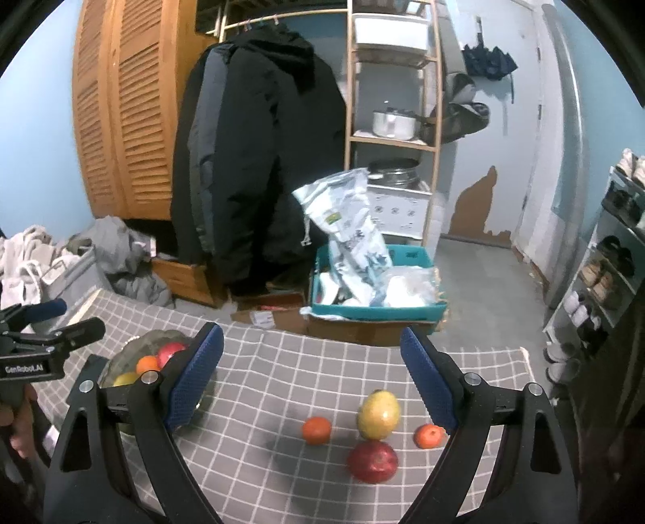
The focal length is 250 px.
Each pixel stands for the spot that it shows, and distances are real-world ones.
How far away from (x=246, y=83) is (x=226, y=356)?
25.29 inches

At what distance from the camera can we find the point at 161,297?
0.96m

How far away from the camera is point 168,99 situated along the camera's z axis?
0.56 metres

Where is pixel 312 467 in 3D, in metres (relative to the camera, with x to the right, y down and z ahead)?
(0.000, 0.306, 0.275)

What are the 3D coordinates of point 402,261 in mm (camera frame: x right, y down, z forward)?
(297, 3, 777)

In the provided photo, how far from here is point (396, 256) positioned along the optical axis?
0.78 meters

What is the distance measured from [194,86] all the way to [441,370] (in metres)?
0.82

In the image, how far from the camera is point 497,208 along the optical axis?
4.483ft

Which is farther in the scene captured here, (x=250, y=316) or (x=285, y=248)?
(x=250, y=316)

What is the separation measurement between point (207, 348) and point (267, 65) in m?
0.69

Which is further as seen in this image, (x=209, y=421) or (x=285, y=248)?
(x=285, y=248)

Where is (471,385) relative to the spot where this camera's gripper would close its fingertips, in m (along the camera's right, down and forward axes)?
(0.053, 0.006, -0.065)

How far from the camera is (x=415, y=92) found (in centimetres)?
78.4

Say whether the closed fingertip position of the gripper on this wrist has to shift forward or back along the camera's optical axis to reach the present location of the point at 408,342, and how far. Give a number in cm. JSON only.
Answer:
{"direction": "back", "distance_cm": 2.8}

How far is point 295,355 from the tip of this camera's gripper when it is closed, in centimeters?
34.1

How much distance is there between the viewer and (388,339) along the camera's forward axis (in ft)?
2.07

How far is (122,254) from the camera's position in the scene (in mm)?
758

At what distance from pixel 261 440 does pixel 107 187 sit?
1.15 m

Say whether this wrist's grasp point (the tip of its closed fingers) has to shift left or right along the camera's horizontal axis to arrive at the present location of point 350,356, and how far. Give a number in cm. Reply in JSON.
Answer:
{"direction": "right", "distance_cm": 6.8}

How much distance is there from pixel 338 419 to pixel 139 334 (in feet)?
1.56

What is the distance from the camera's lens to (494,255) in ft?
4.62

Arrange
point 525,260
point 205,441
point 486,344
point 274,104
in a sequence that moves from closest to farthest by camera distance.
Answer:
point 205,441, point 274,104, point 486,344, point 525,260

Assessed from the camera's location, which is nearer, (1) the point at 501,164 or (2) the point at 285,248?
(2) the point at 285,248

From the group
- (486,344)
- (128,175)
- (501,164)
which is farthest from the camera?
(501,164)

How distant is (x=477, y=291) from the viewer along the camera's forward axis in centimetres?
112.1

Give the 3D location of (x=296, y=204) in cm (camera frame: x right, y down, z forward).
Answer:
(-4.1, -15.0, 64.7)
